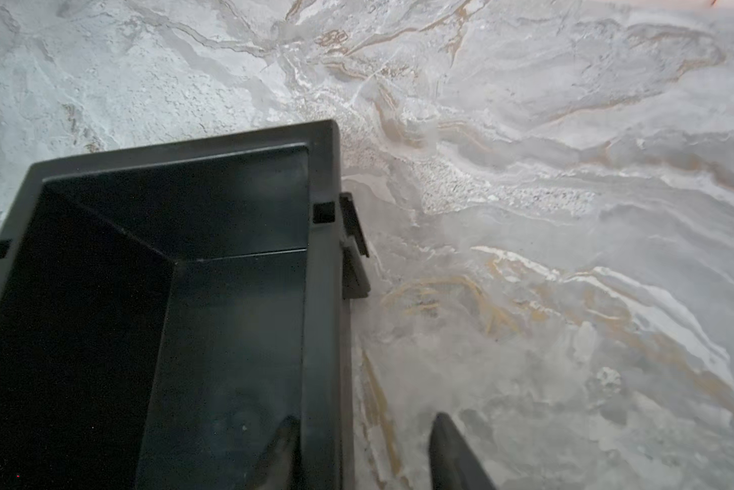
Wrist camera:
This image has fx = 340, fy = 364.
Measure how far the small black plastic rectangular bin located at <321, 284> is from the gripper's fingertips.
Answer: 43 mm
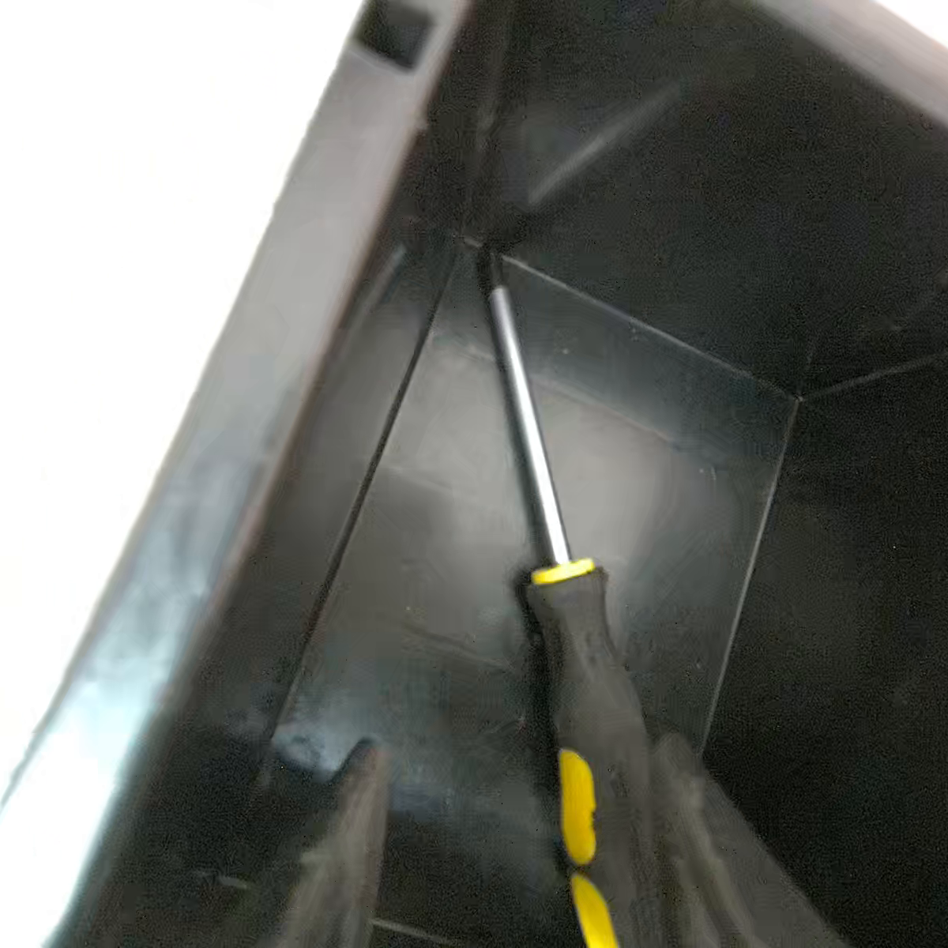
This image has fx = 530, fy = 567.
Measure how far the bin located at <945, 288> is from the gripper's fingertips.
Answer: 103 mm
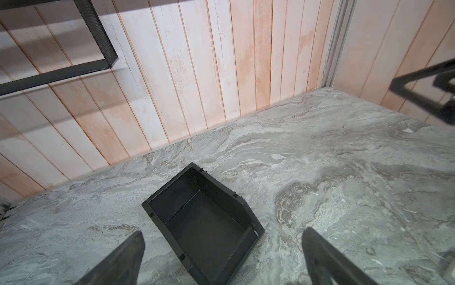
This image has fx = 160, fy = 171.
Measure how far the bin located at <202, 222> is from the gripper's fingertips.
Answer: 248 mm
